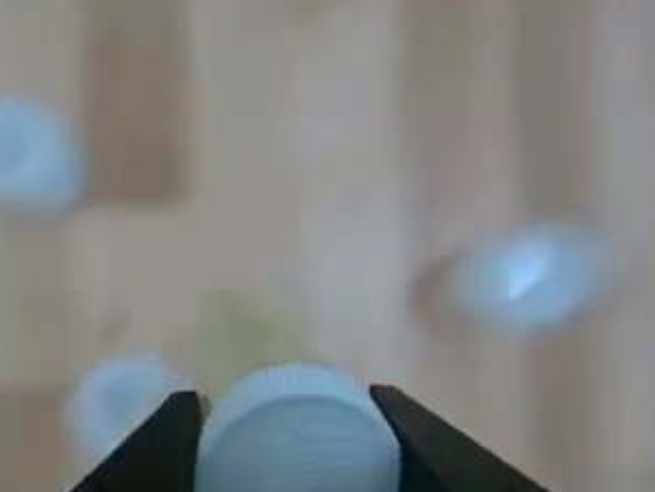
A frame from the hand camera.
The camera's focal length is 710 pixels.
**Question:** Relative to the point at (20, 186), how far back does the point at (175, 116) sit?
1. 33 mm 2. 65 mm
**Answer:** 2

**Question:** Measure the point at (325, 308) to the point at (584, 118), straight line.
1. 135 mm 2. 258 mm
**Answer:** 1

**Question:** What is the distance between the camera and the point at (325, 308)?
1. 299 mm 2. 540 mm
**Answer:** 1

